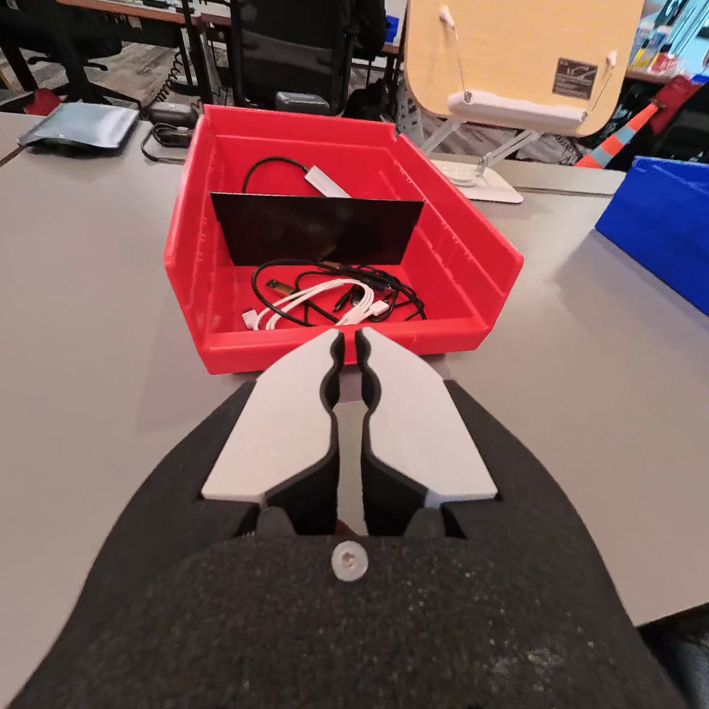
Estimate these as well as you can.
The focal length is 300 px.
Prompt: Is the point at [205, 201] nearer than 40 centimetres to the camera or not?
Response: yes

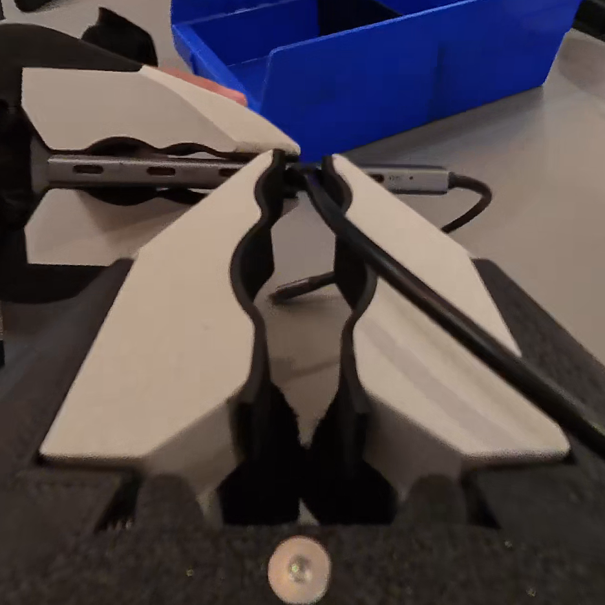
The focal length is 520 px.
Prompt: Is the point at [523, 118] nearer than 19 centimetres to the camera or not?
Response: no

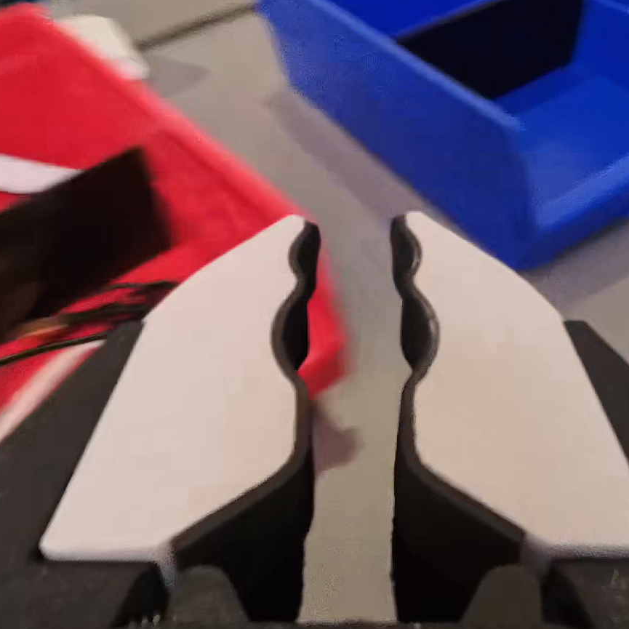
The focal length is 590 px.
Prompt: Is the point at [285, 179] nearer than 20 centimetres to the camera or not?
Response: no

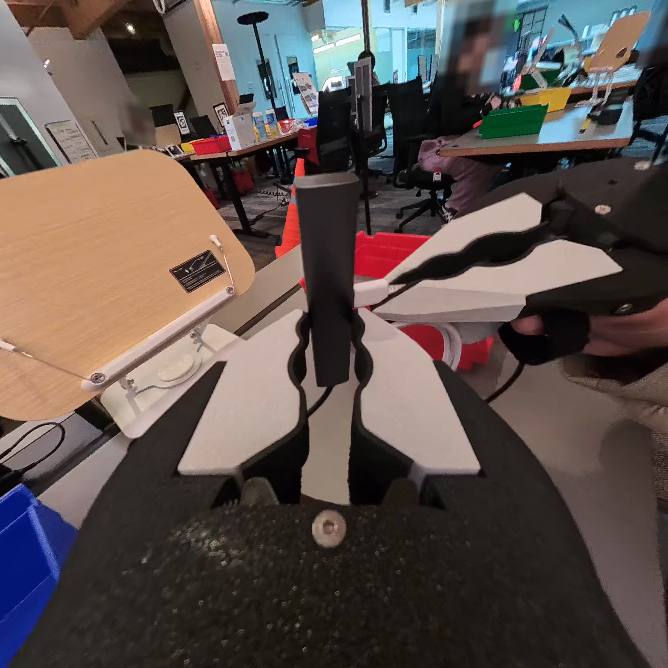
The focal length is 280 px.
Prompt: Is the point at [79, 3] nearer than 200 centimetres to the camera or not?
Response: no

